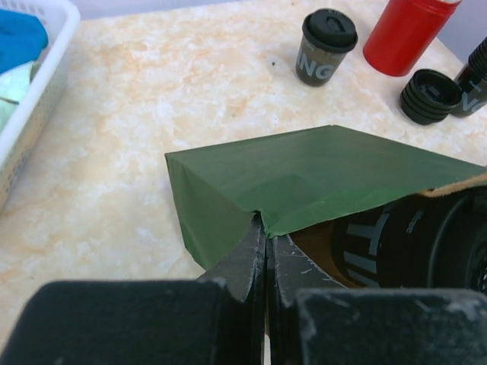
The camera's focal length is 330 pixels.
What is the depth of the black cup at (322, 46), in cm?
50.9
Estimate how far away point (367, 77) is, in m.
0.621
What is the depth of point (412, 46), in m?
0.587
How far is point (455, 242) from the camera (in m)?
0.161
